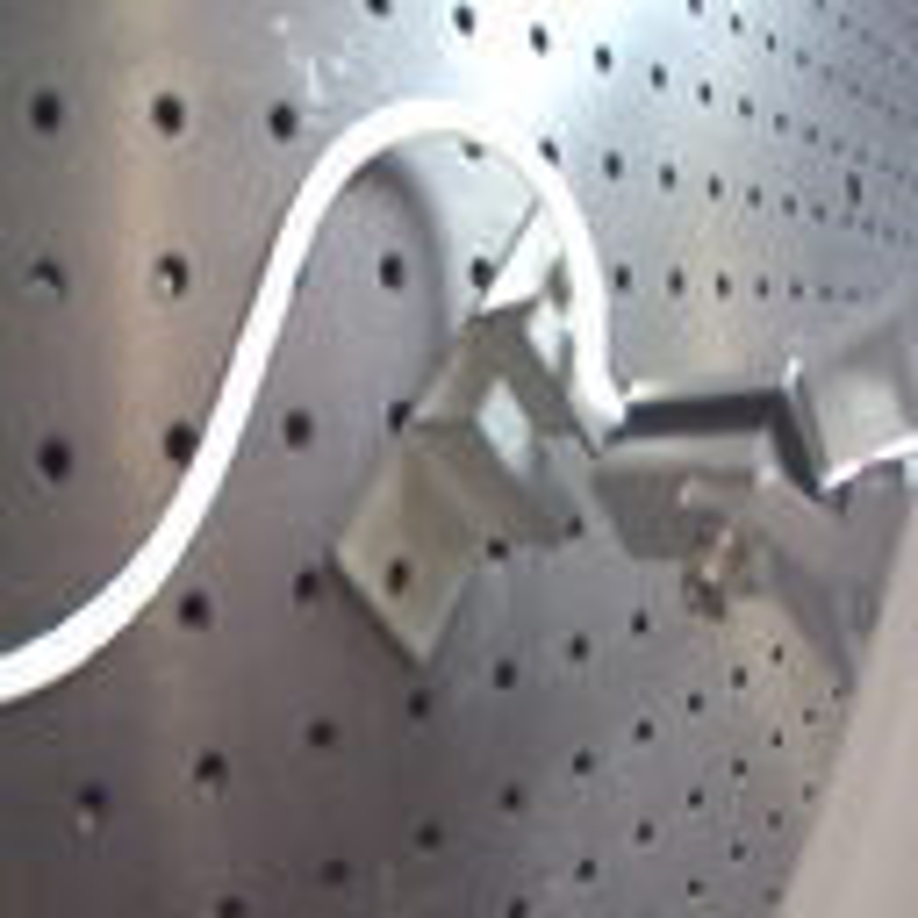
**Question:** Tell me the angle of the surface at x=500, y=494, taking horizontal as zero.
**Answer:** about 89 deg

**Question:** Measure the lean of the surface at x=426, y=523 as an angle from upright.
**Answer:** about 88 deg

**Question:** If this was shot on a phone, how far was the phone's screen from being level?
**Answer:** about 35 deg

